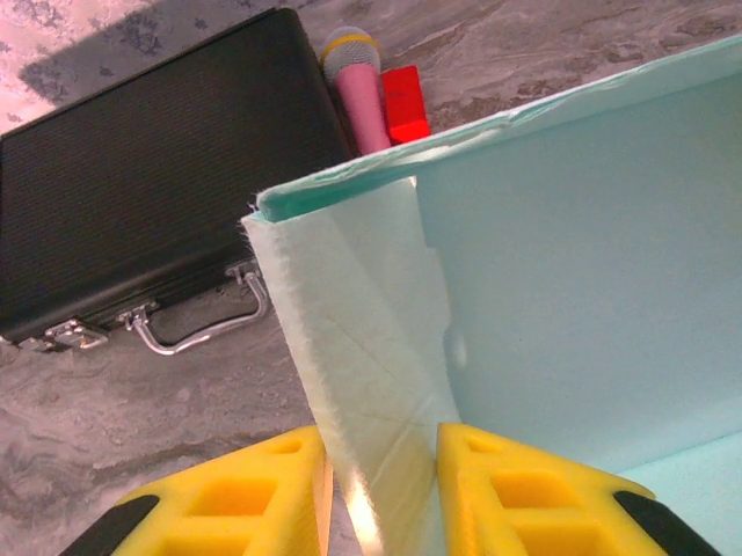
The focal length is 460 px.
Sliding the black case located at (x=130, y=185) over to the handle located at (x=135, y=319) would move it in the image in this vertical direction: down.
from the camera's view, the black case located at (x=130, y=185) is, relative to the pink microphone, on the left.
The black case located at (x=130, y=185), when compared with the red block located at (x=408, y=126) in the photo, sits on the left.
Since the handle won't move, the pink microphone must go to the left in the image to meet it.
